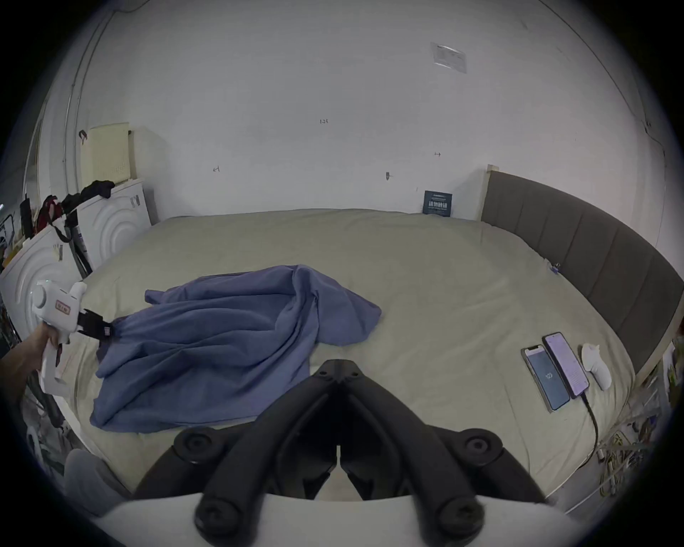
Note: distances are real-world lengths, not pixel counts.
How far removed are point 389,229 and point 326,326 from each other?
54.2 centimetres

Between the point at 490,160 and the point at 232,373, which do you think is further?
the point at 490,160

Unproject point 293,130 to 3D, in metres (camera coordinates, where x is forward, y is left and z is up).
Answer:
(0.835, 0.246, 0.721)

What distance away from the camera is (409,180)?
0.986m

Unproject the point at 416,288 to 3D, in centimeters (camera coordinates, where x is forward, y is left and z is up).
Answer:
(43.0, -16.6, -3.3)

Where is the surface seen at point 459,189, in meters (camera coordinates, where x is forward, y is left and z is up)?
(1.005, -0.696, 0.502)

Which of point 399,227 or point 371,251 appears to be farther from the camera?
point 399,227

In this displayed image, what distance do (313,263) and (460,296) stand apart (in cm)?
36.3

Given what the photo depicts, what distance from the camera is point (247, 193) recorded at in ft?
3.244

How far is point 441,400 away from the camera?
0.223 m

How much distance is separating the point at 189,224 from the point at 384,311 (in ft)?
3.390

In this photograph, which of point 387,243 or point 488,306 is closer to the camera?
point 488,306

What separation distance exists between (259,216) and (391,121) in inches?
32.25

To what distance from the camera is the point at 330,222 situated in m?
0.797

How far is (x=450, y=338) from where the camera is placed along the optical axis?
0.313 meters

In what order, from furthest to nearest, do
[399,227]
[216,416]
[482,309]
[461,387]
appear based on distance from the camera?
[399,227], [482,309], [461,387], [216,416]

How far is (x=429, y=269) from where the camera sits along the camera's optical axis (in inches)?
19.58

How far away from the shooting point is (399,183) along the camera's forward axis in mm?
998

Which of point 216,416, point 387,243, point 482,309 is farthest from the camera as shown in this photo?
point 387,243

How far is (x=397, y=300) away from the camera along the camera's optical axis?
1.303 ft

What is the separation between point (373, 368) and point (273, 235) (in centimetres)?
55.9

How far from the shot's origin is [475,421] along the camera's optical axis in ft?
0.621

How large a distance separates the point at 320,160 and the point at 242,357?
97.0cm
